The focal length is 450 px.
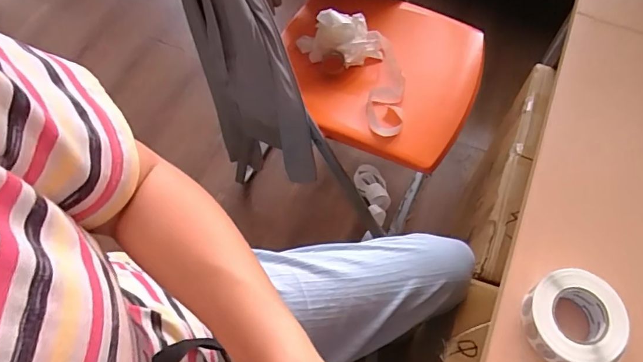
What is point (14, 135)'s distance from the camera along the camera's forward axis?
24.8cm

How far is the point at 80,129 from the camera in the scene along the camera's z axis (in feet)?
0.937

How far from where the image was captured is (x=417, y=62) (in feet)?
2.999

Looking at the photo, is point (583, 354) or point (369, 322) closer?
point (583, 354)

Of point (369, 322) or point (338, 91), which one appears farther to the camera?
point (338, 91)

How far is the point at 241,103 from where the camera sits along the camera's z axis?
0.757 metres

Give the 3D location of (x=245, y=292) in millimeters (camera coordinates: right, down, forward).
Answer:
(-45, 67, 277)

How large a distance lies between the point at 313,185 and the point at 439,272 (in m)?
0.712

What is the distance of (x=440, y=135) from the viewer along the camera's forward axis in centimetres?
79.7

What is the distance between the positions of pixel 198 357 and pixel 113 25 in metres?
1.475

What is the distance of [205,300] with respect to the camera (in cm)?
29.0

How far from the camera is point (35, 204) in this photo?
0.783 feet

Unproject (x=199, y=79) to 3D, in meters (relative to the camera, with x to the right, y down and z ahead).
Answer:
(-0.372, -0.315, 1.448)

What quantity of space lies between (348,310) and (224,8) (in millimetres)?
420

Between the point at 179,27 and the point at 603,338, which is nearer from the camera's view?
the point at 603,338

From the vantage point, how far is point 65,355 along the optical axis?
22.9cm

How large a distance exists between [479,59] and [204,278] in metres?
0.783

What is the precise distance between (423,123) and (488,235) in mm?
250

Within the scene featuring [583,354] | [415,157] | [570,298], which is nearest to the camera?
[583,354]

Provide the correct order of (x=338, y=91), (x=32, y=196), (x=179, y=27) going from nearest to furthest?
1. (x=32, y=196)
2. (x=338, y=91)
3. (x=179, y=27)

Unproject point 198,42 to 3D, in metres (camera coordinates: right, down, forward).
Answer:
(-0.184, -0.210, 0.712)

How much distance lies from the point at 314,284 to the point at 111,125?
31.2 centimetres

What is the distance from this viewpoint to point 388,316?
0.556 meters
